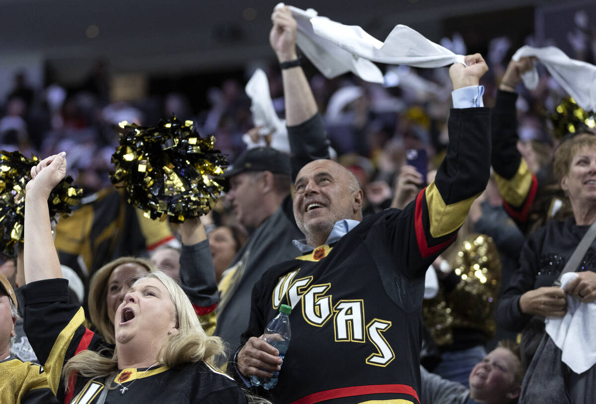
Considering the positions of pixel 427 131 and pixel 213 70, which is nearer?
pixel 427 131

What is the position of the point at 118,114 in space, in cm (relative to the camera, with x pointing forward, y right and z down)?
(2580, -321, -156)

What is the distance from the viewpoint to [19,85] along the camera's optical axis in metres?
28.4

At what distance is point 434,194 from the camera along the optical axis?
18.4 feet

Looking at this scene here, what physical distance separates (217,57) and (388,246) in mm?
26141

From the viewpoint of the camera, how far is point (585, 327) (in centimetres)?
625

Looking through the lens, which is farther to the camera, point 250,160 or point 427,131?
point 427,131

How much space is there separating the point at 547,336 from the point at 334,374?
59.1 inches

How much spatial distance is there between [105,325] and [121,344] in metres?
1.69

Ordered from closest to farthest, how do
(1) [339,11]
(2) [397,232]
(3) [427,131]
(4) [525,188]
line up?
(2) [397,232] → (4) [525,188] → (3) [427,131] → (1) [339,11]

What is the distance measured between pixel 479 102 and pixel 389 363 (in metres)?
1.07

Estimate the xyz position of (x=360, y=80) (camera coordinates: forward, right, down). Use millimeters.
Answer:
(24359, 1051, -2056)

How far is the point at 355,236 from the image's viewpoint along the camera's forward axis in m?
6.26

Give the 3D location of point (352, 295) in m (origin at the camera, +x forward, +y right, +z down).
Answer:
(5.87, 0.22, 0.38)

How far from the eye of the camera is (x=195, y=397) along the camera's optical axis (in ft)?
16.4

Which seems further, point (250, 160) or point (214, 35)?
point (214, 35)

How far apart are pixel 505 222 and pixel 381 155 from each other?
24.9ft

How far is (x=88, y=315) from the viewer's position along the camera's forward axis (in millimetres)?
8023

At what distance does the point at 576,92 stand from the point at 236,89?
19.9m

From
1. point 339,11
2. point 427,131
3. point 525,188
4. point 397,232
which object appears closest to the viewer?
point 397,232

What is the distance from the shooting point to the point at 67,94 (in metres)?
29.9

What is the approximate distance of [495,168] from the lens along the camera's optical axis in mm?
8305

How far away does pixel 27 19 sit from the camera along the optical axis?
1139 inches
